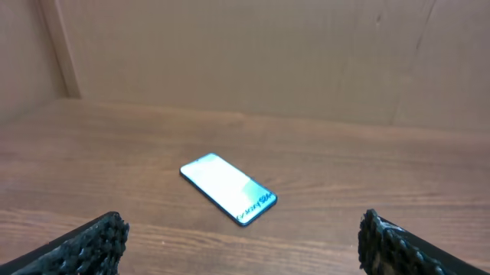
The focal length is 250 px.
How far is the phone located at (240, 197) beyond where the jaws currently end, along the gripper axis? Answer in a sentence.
The phone located at (240, 197) is 22.0 centimeters ahead.

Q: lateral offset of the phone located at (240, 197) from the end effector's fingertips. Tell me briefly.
Roughly 0.7 centimeters left for the phone located at (240, 197).

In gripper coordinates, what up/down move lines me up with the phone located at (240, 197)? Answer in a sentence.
In the gripper's own frame, the vertical correction needed to align with the phone located at (240, 197) is 16.8 centimeters down.

